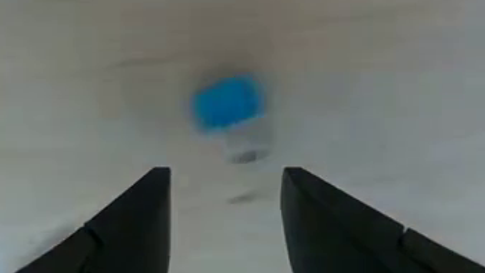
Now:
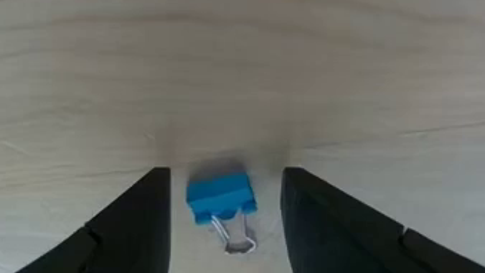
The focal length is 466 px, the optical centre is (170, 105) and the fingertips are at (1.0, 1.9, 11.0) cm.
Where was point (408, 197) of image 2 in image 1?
[424, 78]
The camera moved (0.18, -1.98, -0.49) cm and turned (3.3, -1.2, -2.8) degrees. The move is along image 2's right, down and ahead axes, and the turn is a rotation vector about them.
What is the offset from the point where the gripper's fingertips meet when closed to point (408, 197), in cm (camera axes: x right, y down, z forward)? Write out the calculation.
Same point in image 1: (424, 78)
Lens distortion: small
With the camera's turn undone = (424, 78) rotated by (-3.3, 1.2, 2.8) degrees = (437, 118)
Shift in y = 118 - 197 = -79 px
Pixels from centre = 118 - 105 = 13 px
Depth = (focal length * move down - pixels from centre * move ahead) / shift = (466 * (-1.98) - 13 * (-0.49)) / (-79) = (-922.68 - (-6.37)) / (-79) = -916.31 / (-79) = 11.6 cm
Right of the camera = (x - centre x) * depth / focal length = (408 - 170) * 11.6 / 466 = 5.9 cm
Down from the camera = (y - centre y) * depth / focal length = (197 - 105) * 11.6 / 466 = 2.3 cm
Offset = (right, down, depth) - fingertips = (5.9, 2.3, 11.6) - (1.0, 1.9, 11.0) = (4.9, 0.4, 0.6) cm
Between the fingers? maybe
